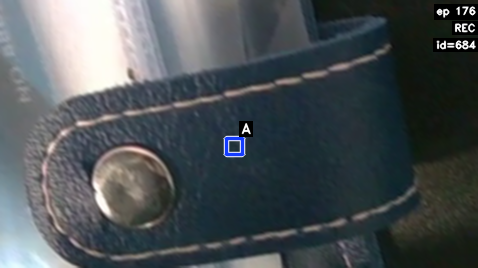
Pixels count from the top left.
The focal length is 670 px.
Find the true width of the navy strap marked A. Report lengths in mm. 21 millimeters
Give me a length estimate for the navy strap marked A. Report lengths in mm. 44 millimeters
